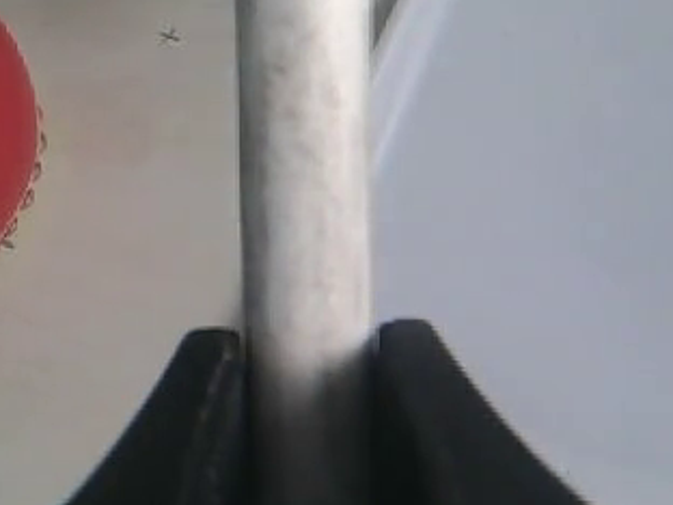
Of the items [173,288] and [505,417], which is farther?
[173,288]

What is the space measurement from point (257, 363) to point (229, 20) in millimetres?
338

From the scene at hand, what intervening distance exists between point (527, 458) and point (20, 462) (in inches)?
12.65

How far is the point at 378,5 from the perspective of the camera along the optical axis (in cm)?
41.8

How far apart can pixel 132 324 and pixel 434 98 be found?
5.47 inches

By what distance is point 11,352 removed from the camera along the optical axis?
396mm

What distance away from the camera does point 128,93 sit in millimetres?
427

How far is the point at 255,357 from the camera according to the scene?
110 mm

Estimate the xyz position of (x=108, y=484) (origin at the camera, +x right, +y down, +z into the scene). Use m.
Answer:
(-0.018, 0.018, 0.087)

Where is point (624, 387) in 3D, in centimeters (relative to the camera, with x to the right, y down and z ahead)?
(9.0, 4.1, 34.6)

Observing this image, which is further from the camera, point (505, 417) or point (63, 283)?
point (63, 283)

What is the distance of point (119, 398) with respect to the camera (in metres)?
0.382

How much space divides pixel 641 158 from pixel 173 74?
0.184m

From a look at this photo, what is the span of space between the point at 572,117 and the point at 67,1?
0.725 feet

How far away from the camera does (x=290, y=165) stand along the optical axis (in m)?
0.103

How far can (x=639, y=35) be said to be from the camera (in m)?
0.388

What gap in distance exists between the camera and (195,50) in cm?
42.7

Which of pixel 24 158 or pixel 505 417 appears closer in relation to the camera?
pixel 505 417

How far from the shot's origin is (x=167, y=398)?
10.1cm

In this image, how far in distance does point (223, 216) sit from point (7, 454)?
0.112 meters

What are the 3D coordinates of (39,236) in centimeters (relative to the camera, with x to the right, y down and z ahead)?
(-11.5, -0.6, 41.1)
